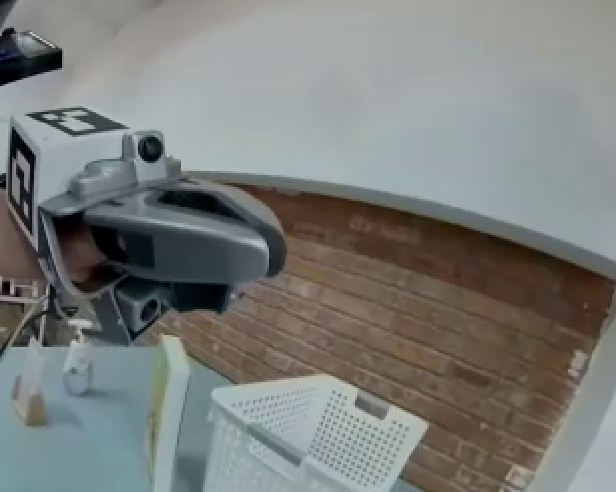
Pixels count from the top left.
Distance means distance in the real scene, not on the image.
Going straight from the spot at pixel 136,242 to the spot at pixel 351,361 covers 0.71 m.
Going straight from the spot at pixel 453,469 to the spot at pixel 533,365 covers 0.32 m.
Going straight from the spot at pixel 124,487 to the spot at pixel 579,242 covers 0.92 m.
Judging by eye, the spot at pixel 351,361 is 0.76 m from the camera.
The depth gap between the spot at pixel 579,242 and the farther spot at pixel 317,84 is 0.47 m.
The image puts the spot at pixel 136,242 at a depth of 0.15 m.
Measured from the camera, the spot at pixel 453,469 is 0.53 m away.
